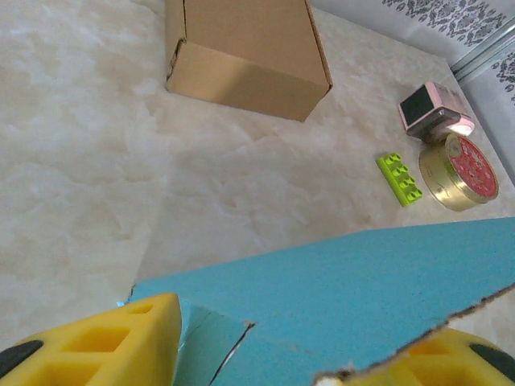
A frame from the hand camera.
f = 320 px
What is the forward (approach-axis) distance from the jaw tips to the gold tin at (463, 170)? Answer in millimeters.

292 millimeters or so.

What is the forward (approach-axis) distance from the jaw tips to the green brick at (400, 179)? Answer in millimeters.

270 millimeters or so.

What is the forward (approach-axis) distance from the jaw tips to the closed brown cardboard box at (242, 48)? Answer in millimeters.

228 millimeters or so.

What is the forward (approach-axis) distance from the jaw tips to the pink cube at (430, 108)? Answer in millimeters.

345 millimeters or so.

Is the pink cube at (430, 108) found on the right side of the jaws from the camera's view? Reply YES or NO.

YES

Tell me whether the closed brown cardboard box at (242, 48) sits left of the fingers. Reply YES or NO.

YES

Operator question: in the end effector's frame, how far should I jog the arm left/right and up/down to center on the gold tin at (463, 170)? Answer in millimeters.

Aligning the claw with the gold tin at (463, 170) in the tool frame takes 256 millimeters to the right and 70 millimeters down.

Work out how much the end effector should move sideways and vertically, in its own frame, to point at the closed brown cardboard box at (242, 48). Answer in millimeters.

You'd move 11 millimeters to the left and 67 millimeters up.

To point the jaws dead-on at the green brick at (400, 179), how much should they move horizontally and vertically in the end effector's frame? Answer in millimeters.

The alignment correction needed for the green brick at (400, 179) in the tool frame is 169 millimeters to the right and 72 millimeters down.

